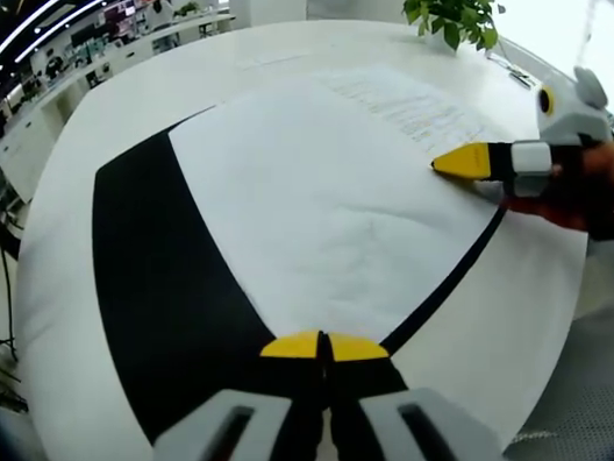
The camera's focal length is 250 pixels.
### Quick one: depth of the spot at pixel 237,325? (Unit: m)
0.128 meters

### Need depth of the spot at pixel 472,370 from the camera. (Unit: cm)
10.4 centimeters

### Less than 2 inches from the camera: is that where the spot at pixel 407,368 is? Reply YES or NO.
NO

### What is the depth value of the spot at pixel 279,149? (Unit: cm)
20.8 centimeters

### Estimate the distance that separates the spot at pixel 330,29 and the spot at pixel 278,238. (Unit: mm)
846 millimeters

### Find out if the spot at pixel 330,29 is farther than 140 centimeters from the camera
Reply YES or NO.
NO

